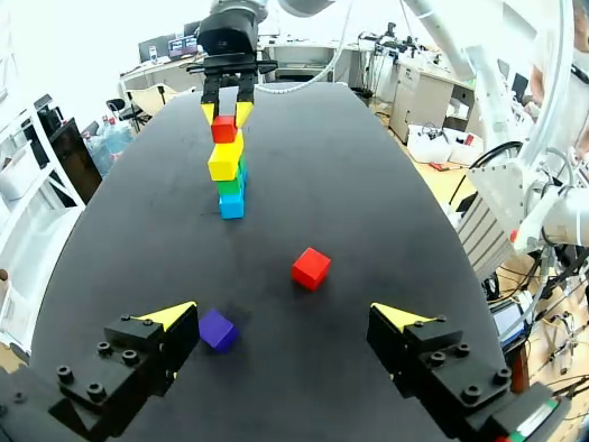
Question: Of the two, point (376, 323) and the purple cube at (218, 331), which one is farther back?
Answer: the purple cube at (218, 331)

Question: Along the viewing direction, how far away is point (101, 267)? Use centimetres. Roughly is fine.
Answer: 26cm

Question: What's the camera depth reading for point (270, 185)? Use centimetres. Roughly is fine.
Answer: 38cm

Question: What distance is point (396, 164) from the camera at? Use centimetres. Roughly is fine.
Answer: 44cm

